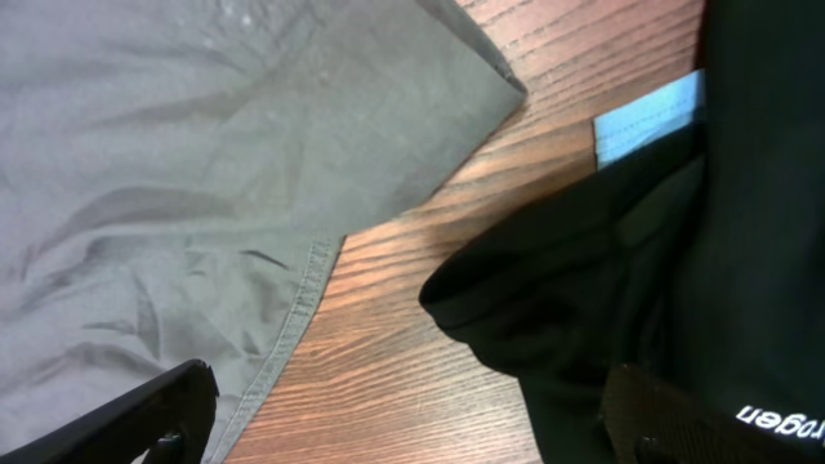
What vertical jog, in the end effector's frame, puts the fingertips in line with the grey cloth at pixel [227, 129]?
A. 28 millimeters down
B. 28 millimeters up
B
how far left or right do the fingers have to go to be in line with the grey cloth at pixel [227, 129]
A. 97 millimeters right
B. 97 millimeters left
B
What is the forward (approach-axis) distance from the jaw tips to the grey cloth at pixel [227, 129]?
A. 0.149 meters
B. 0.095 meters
A
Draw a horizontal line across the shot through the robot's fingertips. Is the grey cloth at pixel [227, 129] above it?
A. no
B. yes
B
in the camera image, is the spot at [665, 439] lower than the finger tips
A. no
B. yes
B
